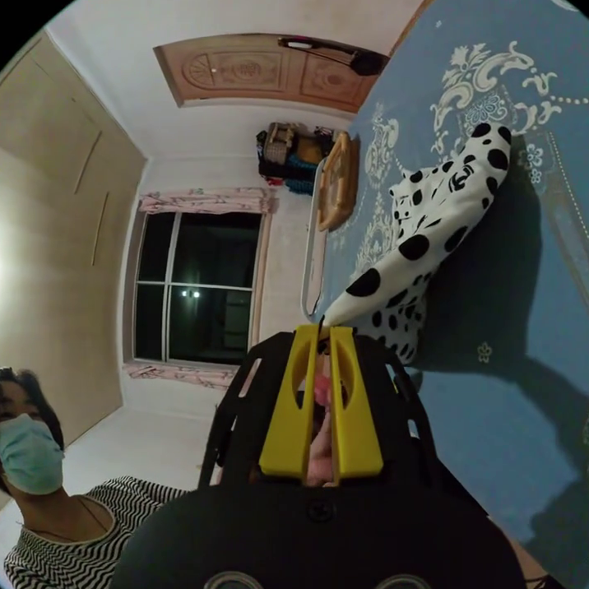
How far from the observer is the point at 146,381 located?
10.704ft

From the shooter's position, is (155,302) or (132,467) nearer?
(132,467)

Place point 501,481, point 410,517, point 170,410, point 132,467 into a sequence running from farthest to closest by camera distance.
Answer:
point 170,410, point 132,467, point 501,481, point 410,517

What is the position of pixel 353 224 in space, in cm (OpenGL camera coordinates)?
(20.6, 25.5, -80.4)

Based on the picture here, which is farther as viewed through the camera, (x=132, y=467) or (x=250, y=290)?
(x=250, y=290)

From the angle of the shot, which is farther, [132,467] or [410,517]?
[132,467]

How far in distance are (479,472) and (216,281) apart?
3.850 metres

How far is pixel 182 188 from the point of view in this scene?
3.417 meters

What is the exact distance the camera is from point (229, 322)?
3.687m

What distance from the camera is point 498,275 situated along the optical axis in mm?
199

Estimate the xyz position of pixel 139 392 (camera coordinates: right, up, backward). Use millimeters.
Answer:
(-2720, -1537, -3242)

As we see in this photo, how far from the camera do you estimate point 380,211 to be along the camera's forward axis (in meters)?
0.582

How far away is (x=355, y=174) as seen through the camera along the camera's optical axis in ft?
2.588

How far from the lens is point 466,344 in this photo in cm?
23.5

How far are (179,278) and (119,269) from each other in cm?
108.1

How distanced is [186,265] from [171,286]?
43.5 cm

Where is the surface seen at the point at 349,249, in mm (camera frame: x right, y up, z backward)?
(195, 167, -822)

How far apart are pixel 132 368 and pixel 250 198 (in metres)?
3.318

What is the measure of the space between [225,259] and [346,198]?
10.418 ft

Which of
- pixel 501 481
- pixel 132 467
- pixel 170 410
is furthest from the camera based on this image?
pixel 170 410

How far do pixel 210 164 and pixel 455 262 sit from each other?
4131 millimetres

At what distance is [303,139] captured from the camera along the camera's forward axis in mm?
2771

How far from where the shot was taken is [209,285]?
3679 millimetres
